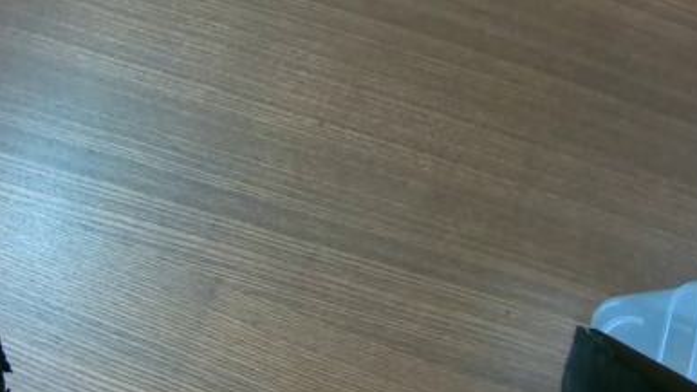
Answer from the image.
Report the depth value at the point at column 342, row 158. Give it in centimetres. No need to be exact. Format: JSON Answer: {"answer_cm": 33}
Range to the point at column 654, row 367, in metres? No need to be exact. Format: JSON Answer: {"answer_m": 0.08}
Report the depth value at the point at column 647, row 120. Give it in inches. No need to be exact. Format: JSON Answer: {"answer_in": 15}
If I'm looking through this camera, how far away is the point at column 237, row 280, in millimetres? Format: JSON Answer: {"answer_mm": 310}
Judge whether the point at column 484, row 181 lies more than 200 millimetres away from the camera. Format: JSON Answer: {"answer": true}
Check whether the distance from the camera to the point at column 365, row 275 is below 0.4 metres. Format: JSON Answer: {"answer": true}
